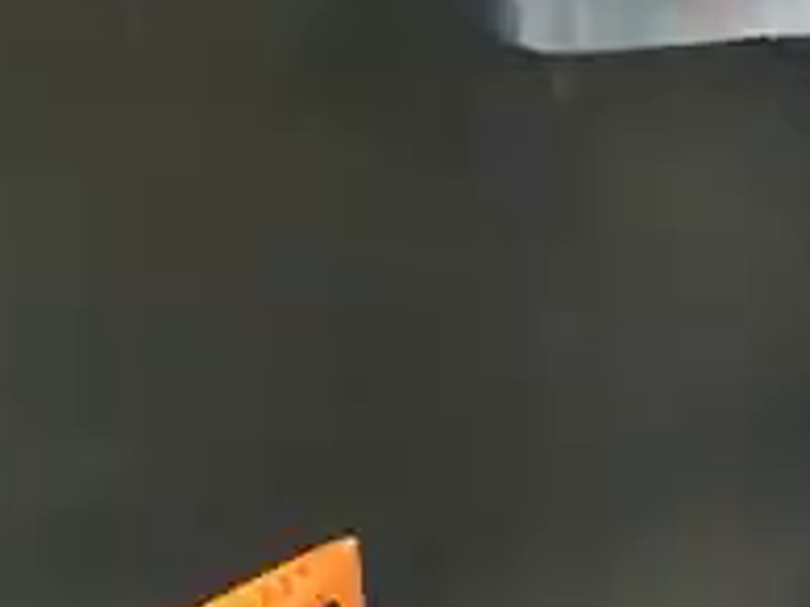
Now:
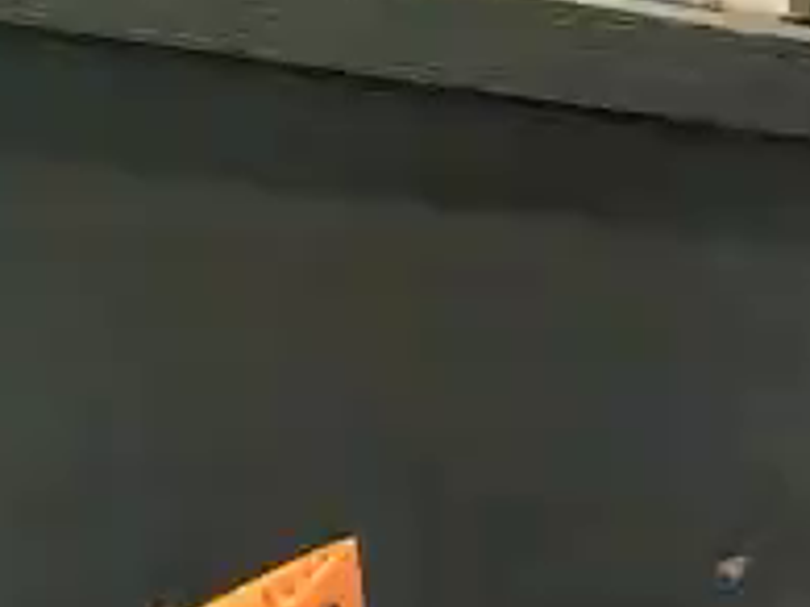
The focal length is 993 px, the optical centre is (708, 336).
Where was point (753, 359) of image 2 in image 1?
out of view
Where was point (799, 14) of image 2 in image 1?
out of view
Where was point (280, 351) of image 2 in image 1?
out of view
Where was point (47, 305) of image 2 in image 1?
out of view
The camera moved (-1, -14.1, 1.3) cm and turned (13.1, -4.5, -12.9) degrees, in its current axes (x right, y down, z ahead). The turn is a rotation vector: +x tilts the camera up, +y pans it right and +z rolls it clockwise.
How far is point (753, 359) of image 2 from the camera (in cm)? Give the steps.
Same point in image 1: out of view, so can't triangulate
Estimated depth ≈ 22.5 cm
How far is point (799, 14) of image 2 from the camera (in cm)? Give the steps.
Same point in image 1: out of view, so can't triangulate
Estimated depth ≈ 20.3 cm
